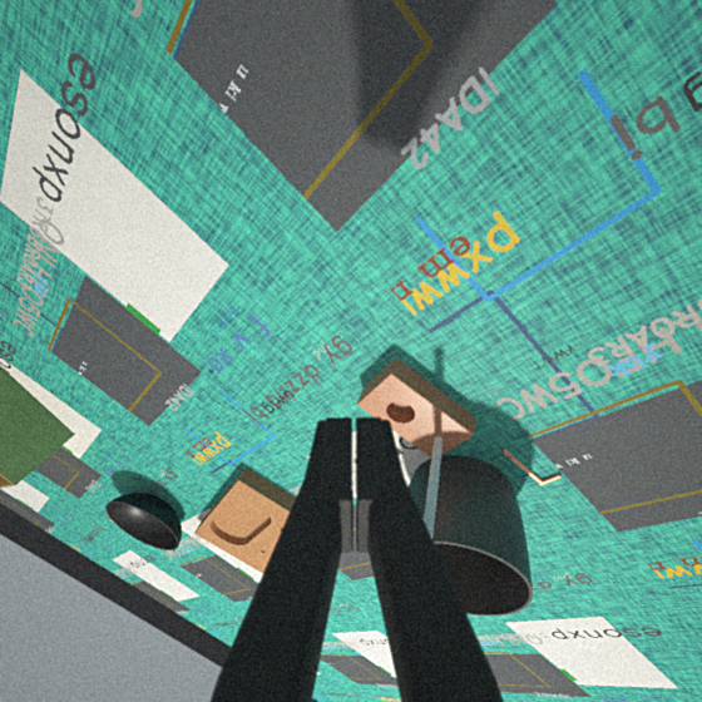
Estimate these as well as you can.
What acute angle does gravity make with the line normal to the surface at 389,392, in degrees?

0°

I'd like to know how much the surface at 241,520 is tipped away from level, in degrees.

0°

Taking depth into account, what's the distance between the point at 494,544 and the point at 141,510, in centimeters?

42.7 centimeters

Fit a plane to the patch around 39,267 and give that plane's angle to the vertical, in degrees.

90°

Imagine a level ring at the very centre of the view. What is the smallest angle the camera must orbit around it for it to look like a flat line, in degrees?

51°

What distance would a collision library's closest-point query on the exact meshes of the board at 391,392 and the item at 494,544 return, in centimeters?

1.1 centimeters

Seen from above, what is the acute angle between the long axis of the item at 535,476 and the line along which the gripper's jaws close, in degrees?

38°

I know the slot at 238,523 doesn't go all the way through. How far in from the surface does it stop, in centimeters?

0.7 centimeters

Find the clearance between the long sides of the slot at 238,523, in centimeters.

4.6 centimeters

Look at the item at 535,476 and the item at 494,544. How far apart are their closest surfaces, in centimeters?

1.3 centimeters

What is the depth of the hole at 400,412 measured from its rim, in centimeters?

0.9 centimeters

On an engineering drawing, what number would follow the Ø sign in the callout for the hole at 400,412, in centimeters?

1.8 centimeters

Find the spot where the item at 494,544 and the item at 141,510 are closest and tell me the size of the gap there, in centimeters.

27.7 centimeters

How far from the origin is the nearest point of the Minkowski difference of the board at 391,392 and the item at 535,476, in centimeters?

3.0 centimeters

